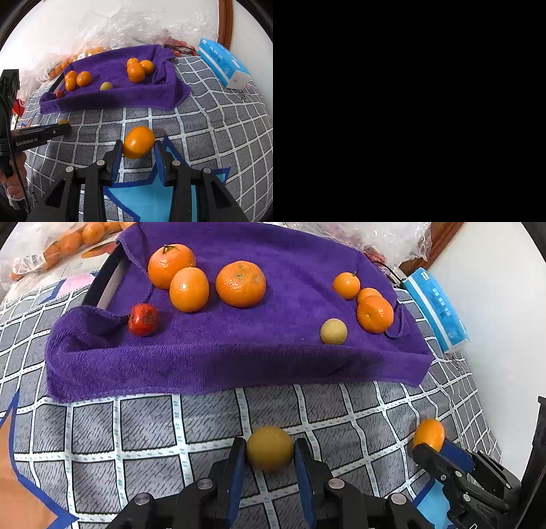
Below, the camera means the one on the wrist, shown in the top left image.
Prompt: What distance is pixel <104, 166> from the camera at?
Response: 73 mm

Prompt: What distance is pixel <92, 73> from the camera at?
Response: 268 mm

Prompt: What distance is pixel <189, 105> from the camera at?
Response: 158 mm

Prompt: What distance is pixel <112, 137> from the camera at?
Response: 150 mm

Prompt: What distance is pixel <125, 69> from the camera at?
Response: 242 mm

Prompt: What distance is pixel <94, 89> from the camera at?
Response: 220 mm

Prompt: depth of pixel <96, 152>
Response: 140 mm

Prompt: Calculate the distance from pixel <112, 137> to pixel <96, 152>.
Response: 34 mm

